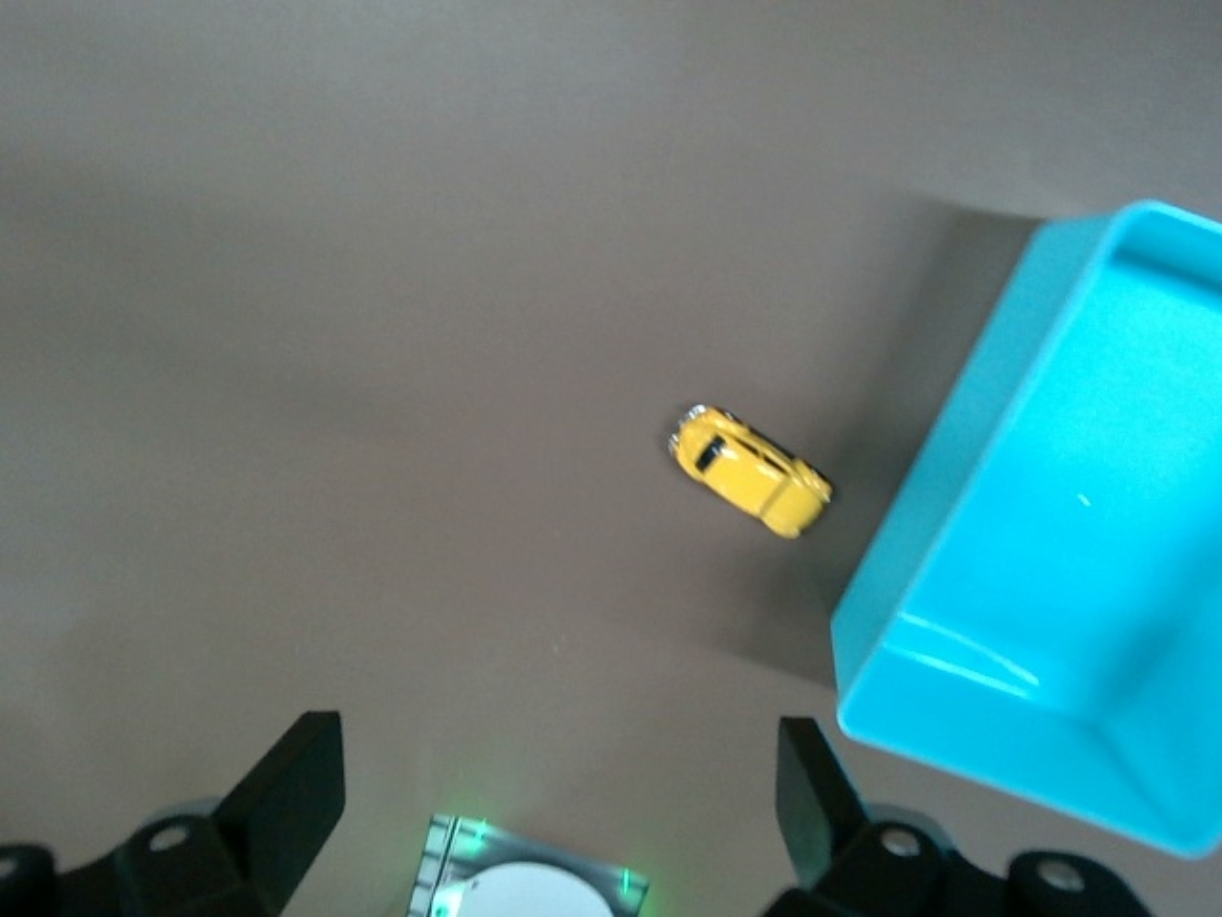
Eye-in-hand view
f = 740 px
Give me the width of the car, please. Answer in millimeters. 47 mm
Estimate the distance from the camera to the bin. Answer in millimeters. 521 mm
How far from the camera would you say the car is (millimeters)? 460 mm
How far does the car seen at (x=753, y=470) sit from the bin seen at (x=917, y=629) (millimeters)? 181 mm
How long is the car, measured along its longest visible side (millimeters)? 108 mm
